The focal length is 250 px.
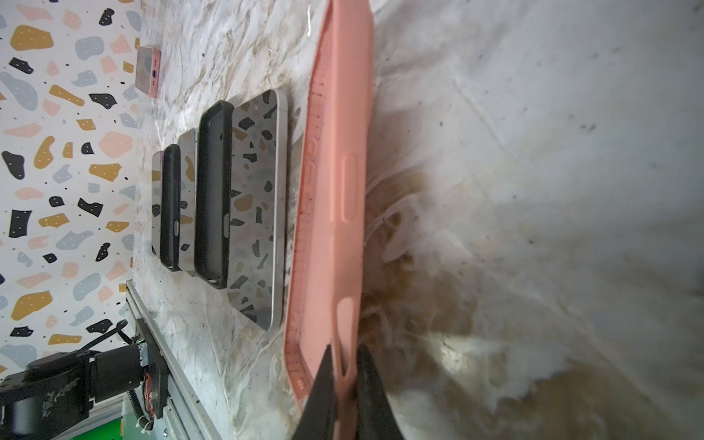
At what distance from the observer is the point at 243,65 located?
0.206 meters

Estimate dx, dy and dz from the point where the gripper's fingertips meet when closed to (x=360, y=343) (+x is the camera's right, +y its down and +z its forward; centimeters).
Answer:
(0.8, 0.6, 2.3)

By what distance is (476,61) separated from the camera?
3.38 inches

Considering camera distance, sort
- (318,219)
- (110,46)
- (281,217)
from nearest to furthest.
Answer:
(318,219), (281,217), (110,46)

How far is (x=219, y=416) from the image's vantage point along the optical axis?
0.742ft

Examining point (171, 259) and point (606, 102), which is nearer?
point (606, 102)

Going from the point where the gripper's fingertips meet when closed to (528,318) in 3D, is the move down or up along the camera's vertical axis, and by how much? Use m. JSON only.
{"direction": "up", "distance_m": 0.022}

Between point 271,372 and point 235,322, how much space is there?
0.193 ft

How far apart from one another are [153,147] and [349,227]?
20.64 inches

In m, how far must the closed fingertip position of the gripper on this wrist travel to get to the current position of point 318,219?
0.064

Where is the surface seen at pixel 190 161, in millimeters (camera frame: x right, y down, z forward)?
(-171, -57, 272)

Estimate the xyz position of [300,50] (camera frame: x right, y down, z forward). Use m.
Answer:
(-0.028, -0.097, 0.154)

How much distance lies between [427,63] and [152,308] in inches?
20.83

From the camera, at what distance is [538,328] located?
7.3 cm

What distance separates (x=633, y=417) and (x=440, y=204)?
0.070m

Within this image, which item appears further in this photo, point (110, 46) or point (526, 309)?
point (110, 46)

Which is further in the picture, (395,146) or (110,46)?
(110,46)

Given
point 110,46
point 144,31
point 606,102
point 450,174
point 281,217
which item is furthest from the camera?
point 110,46

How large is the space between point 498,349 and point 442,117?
0.256 feet

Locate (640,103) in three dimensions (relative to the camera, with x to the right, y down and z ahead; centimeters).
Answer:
(7.2, -2.6, 6.1)

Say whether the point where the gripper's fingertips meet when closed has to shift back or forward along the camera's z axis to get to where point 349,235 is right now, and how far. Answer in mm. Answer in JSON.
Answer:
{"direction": "back", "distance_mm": 23}

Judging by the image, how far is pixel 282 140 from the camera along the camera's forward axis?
159 millimetres

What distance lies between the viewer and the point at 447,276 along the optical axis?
91mm

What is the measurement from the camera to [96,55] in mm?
555

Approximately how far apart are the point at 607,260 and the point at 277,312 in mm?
158

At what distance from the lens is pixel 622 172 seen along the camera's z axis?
6.2cm

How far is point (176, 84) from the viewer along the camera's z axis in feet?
1.125
